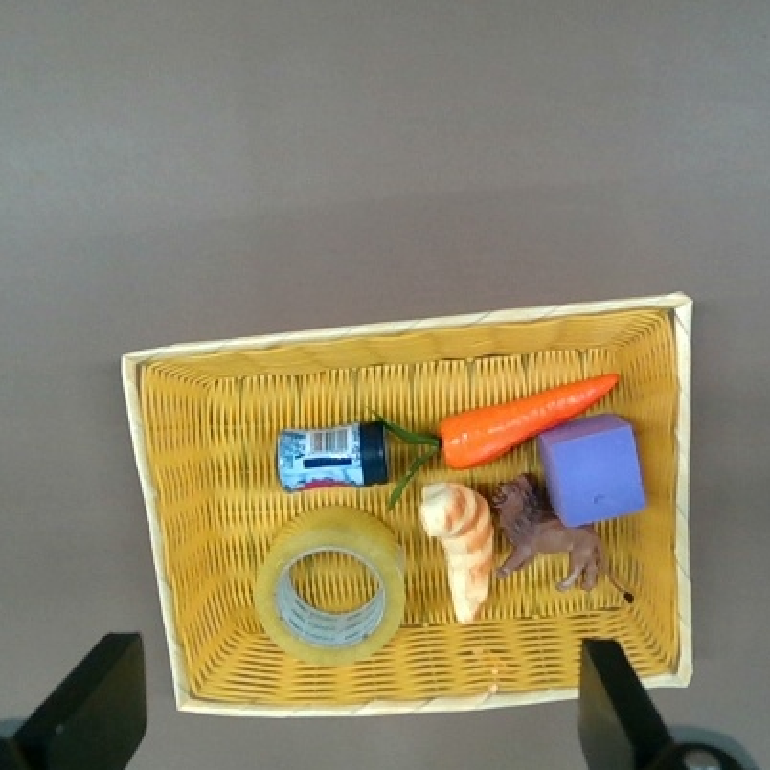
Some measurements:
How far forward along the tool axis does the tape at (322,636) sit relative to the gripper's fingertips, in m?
About 0.381m
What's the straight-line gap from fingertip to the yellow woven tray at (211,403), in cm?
About 43.0cm
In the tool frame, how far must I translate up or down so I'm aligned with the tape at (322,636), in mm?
Down: 176mm
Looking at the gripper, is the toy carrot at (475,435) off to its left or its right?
Right
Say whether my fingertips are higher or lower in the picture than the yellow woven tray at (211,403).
Lower
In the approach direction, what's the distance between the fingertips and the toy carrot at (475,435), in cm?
About 37.2cm
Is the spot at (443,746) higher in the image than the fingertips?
No
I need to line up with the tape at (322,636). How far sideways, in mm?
Left: 58mm
